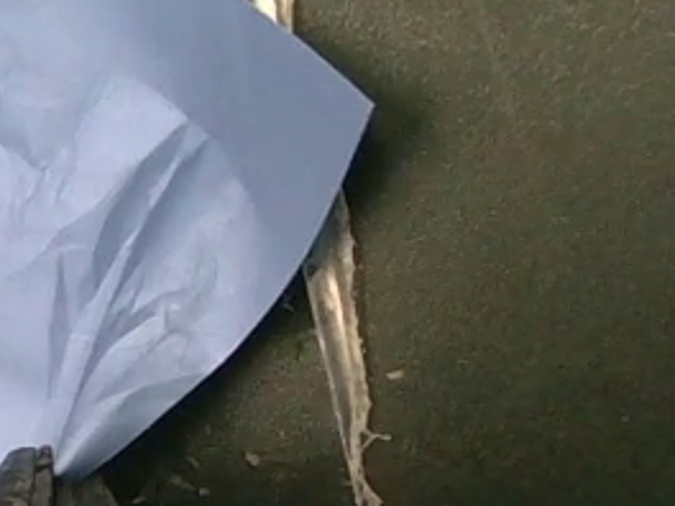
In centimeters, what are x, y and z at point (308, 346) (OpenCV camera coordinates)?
(-0.4, 1.1, 13.4)

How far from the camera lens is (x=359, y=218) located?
0.131 m

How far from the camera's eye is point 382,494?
133mm

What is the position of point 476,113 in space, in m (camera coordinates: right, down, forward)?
(0.014, -0.015, 0.127)

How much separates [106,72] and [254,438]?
4.8cm

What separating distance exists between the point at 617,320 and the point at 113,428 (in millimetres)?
58

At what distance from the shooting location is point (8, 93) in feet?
0.446

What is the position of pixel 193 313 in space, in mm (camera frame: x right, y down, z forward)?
(-17, 7, 132)

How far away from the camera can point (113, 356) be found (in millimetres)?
133

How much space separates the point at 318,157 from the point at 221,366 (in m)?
0.027

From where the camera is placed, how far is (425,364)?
0.428 feet

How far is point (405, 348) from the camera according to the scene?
0.429 feet

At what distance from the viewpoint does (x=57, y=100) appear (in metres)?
0.134

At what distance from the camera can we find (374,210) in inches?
5.13

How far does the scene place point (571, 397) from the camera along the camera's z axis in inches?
5.02

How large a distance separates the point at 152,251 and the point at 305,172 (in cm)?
2.1
